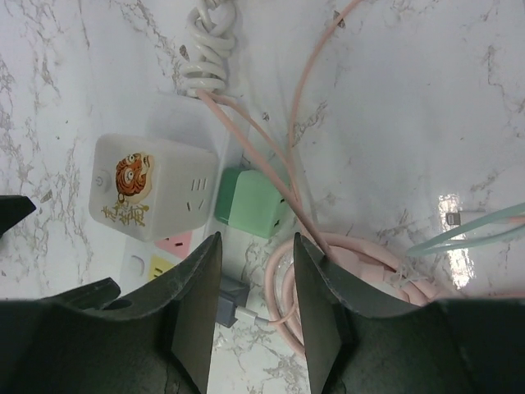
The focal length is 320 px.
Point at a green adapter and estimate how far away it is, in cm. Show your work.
Pixel: (250, 205)
Opposite edges: (219, 190), (284, 212)
Span in the image = √((284 - 219)² + (212 - 190)²) = 69 px
Actual span ≈ 4.9 cm
Depth = focal length × actual span / span in the image = 320 × 4.9 / 69 = 22.7 cm
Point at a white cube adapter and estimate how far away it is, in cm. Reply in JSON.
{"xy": [152, 184], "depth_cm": 17.8}
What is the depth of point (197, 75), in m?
0.251
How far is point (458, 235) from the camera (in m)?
0.193
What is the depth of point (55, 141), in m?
0.350
